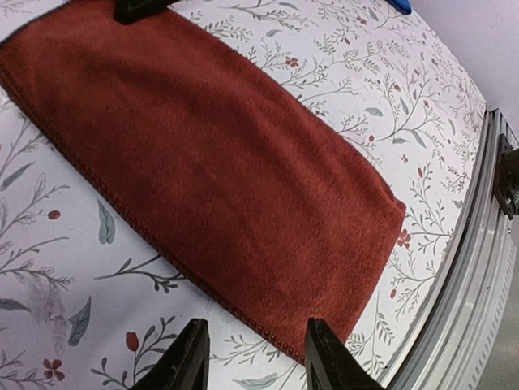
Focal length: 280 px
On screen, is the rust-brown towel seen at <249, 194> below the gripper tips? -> No.
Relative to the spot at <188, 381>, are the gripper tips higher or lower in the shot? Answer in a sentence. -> The gripper tips are higher in the shot.
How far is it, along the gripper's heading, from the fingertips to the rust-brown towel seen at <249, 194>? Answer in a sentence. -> The axial distance from the jaws to the rust-brown towel seen at <249, 194> is 8.9 cm.
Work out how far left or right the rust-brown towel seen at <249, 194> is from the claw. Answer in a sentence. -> Lining my fingers up with the rust-brown towel seen at <249, 194> takes a sideways move of 0.5 cm left.
